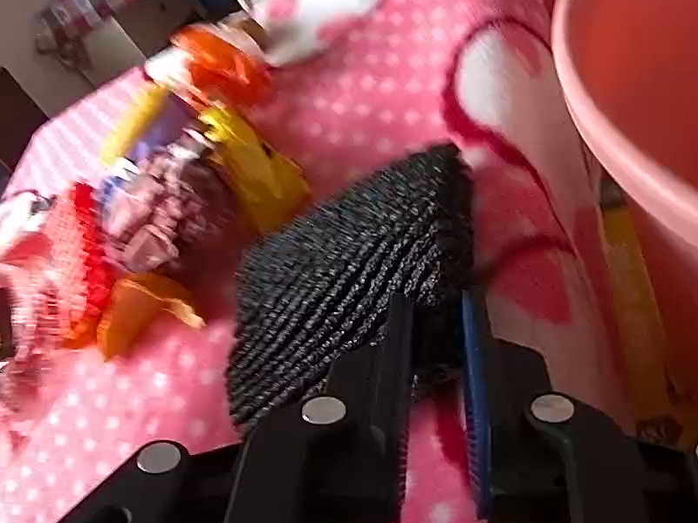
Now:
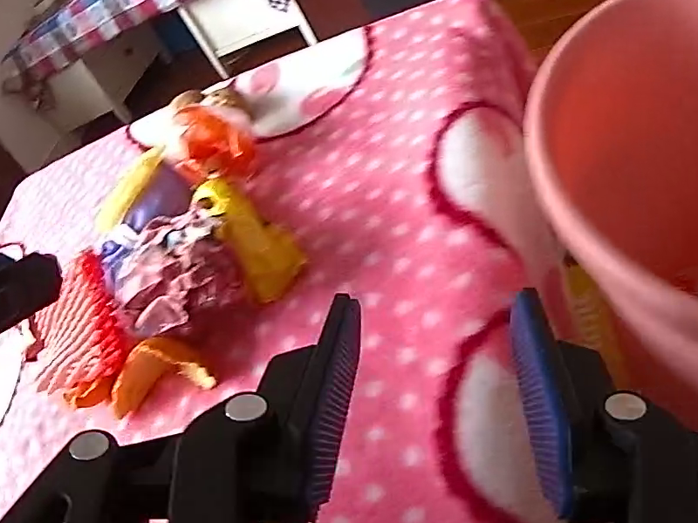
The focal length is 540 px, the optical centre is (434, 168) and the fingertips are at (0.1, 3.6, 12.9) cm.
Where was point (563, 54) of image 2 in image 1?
out of view
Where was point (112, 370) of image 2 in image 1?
[98, 308]
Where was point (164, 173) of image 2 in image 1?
[170, 104]
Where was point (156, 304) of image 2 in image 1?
[144, 236]
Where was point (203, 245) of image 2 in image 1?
[193, 168]
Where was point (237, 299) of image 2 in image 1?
[230, 230]
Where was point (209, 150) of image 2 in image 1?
[214, 76]
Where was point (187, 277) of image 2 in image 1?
[176, 205]
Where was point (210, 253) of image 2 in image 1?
[199, 176]
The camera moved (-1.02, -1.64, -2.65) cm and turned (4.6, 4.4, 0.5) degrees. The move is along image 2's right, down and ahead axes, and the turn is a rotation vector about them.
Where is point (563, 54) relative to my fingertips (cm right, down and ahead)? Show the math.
Match in image 1: out of view, so can't triangulate
Depth ≈ 23.2 cm
Right of the camera ≈ 5.7 cm
Down from the camera ≈ -5.1 cm
From the fingertips = (right, down, depth) - fingertips = (5.7, -5.1, 23.2) - (0.1, 3.6, 12.9) = (5.6, -8.7, 10.3) cm
If I closed now, would that point be between the fingertips? no
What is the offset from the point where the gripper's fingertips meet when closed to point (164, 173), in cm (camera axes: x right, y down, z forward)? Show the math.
Match in image 1: (170, 104)
Lens distortion: noticeable, but triangulation still works here
Corrected for the turn = (170, 104) rotated by (-4.6, -4.4, -0.5) degrees = (118, 148)
Disparity in x = 118 - 164 = -46 px
Pixels from centre = 118 - 434 = -316 px
Depth = (focal length * move right - pixels from centre * move ahead) / disparity = (540 * (-1.02) - (-316) * (-2.65)) / (-46) = (-550.8 - 837.4) / (-46) = -1388.2 / (-46) = 30.2 cm
Right of the camera ≈ -16.6 cm
Down from the camera ≈ 0.3 cm
From the fingertips = (right, down, depth) - fingertips = (-16.6, 0.3, 30.2) - (0.1, 3.6, 12.9) = (-16.7, -3.3, 17.3) cm
If I closed now, would that point be between the fingertips? no
